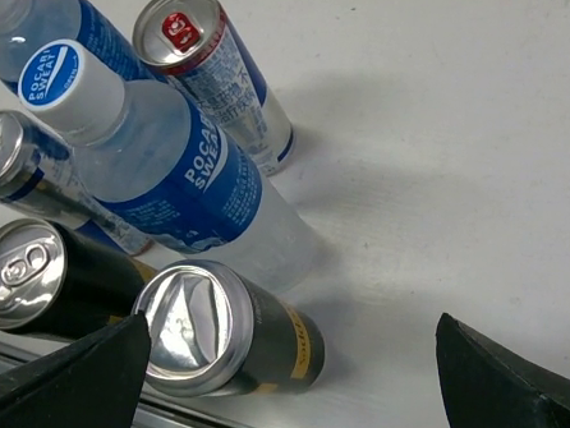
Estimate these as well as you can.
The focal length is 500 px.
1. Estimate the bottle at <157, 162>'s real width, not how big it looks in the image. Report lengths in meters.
About 0.056 m, judging by the image.
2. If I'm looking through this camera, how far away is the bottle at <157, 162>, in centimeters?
The camera is 20.0 cm from the bottle at <157, 162>.
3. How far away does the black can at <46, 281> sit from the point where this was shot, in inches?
Approximately 8.9 in.
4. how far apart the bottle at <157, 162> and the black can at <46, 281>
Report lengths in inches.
Around 3.2 in.
